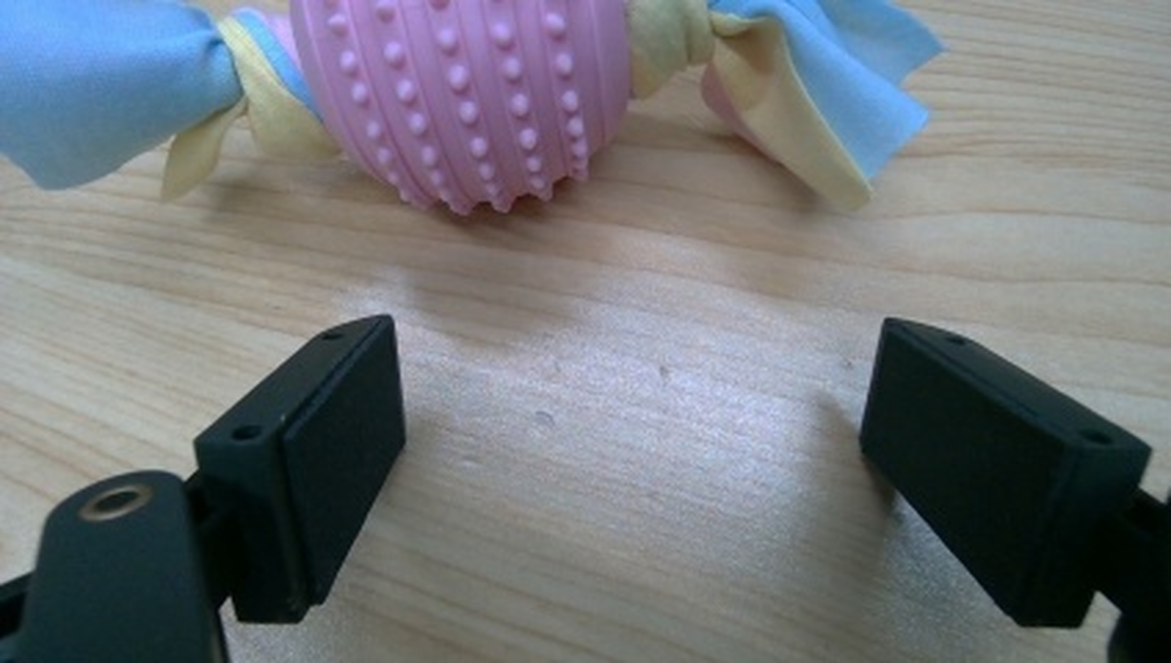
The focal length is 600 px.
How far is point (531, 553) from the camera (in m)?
0.094
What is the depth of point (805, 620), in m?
0.090
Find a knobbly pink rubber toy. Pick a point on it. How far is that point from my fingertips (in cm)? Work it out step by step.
Where the fingertips would meet: pixel (632, 366), depth ~ 11.2 cm
Knobbly pink rubber toy: pixel (473, 89), depth ~ 8.5 cm
Forward = object depth - fingertip depth = 8.5 - 11.2 = -2.7 cm
Right of the fingertips ~ -2.5 cm
Down from the fingertips ~ -4.1 cm
Straight-line distance = sqrt(forward**2 + right**2 + down**2) = sqrt((-2.7)**2 + (-2.5)**2 + (-4.1)**2) = 5.5 cm
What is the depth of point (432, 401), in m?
0.104
